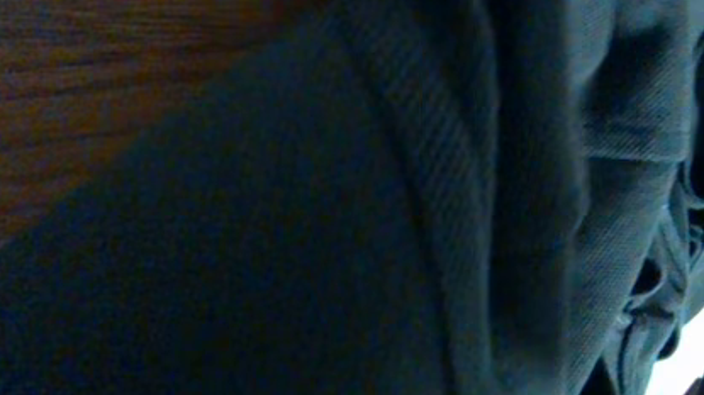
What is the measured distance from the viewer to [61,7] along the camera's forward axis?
7.2cm

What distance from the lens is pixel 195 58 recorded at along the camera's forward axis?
8.5 cm

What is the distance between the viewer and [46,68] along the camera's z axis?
0.241 ft

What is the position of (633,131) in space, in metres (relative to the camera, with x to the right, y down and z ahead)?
(0.055, -0.013, 0.102)

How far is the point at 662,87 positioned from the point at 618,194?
0.94 inches

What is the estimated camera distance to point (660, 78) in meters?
0.102

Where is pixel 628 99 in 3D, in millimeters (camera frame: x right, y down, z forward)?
(54, -19, 102)

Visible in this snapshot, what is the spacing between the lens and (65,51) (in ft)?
0.244

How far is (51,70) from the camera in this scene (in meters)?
0.074

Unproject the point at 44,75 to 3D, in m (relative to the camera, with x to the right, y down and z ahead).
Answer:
(-0.038, -0.015, 0.074)

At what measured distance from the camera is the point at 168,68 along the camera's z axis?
83 millimetres

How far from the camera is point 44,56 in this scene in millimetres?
73

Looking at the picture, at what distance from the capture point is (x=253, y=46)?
90 millimetres
